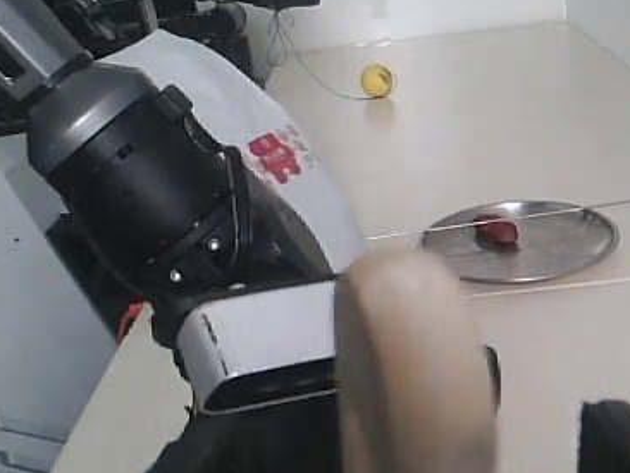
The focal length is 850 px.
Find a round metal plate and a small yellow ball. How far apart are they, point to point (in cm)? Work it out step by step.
Round metal plate: pixel (524, 241), depth ≈ 86.5 cm
Small yellow ball: pixel (374, 79), depth ≈ 151.1 cm
Difference in the image plane ≈ 33.2 cm
Depth difference = 151.1 - 86.5 = 64.6 cm
Total distance = √(difference in the image plane² + depth difference²) = √(33.2² + 64.6²) = 72.6 cm
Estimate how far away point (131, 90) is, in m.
0.34
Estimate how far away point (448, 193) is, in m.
1.02
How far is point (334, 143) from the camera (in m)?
1.28
